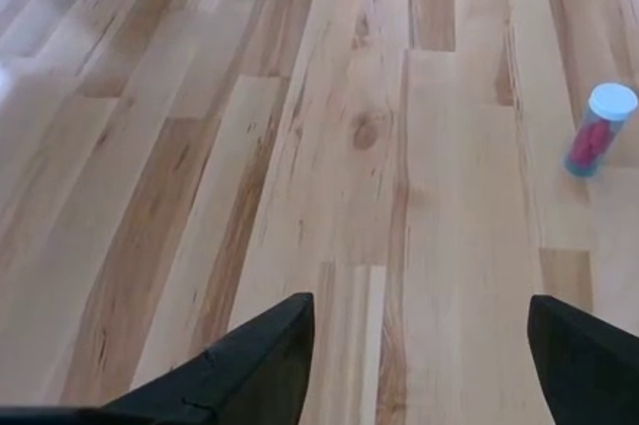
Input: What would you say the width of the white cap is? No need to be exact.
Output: 1 inch
